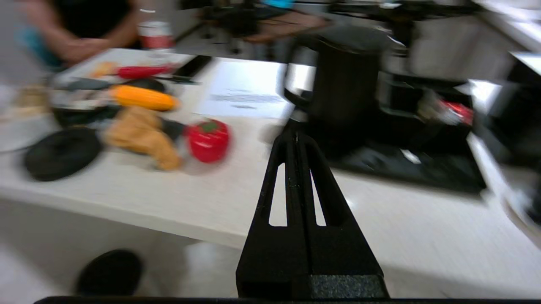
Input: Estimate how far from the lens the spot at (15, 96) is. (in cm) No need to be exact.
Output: 50 centimeters
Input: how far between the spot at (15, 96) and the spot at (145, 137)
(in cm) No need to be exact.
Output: 27 centimeters
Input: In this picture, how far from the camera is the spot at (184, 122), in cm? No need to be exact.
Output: 57 centimeters
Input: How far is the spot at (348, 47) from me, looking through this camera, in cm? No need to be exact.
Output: 42 centimeters
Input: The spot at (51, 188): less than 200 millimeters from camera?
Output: No
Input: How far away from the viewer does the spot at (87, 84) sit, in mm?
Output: 644 millimeters
